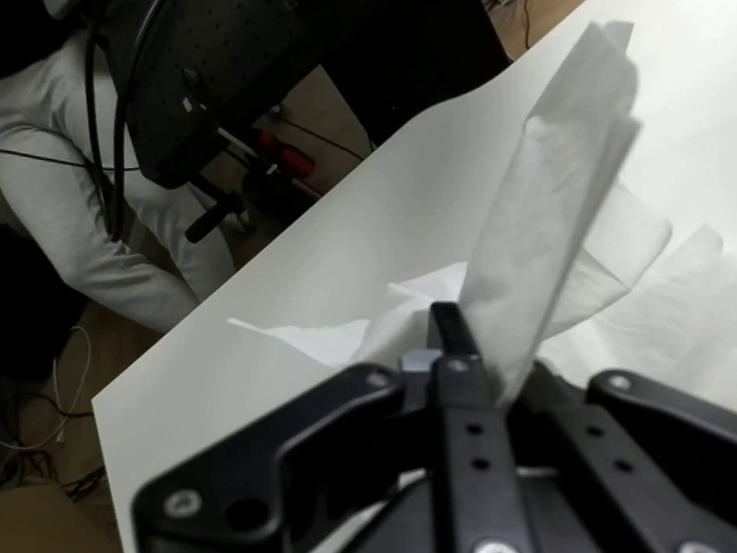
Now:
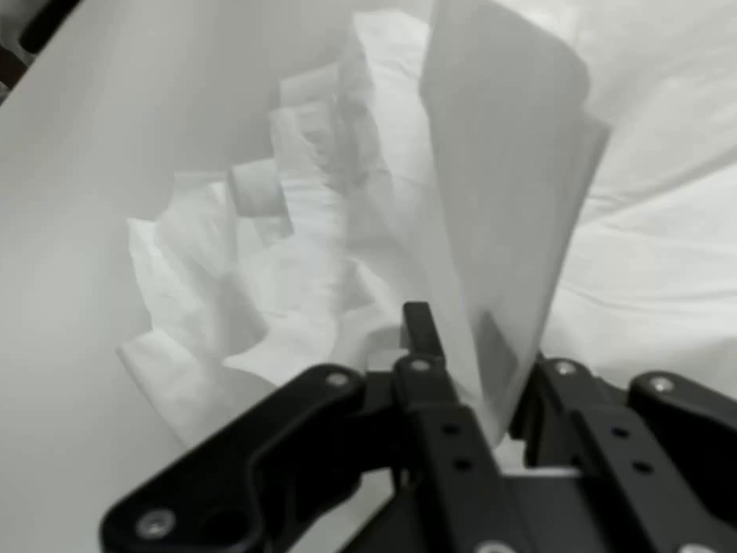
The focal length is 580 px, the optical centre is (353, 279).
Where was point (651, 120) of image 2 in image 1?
[727, 376]
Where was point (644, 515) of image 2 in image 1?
on the gripper
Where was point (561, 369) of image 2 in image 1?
on the gripper
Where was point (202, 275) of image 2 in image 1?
hidden
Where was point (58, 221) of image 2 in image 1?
[254, 396]
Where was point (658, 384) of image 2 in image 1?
on the gripper
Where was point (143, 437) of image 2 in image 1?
out of view
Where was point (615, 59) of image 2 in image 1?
[698, 333]
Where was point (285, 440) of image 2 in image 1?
on the gripper
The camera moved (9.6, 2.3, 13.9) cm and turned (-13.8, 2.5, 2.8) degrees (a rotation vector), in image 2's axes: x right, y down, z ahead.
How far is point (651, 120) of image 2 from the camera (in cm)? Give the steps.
Match in image 1: (727, 376)
Lens distortion: small
Without the rotation = (727, 376) rotated by (13.8, -2.5, -2.8) degrees = (690, 218)
Disparity in y = 218 - 120 = 98 px
Pixels from centre = 218 - 279 = -61 px
Depth = (focal length * move down - pixels from centre * move ahead) / disparity = (580 * 2.3 - (-61) * 13.9) / 98 = (1334 - (-847.9)) / 98 = 2181.9 / 98 = 22.3 cm
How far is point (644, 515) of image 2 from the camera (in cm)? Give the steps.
Match in image 1: it moves with the camera, so can't triangulate
Depth ~ 7.6 cm
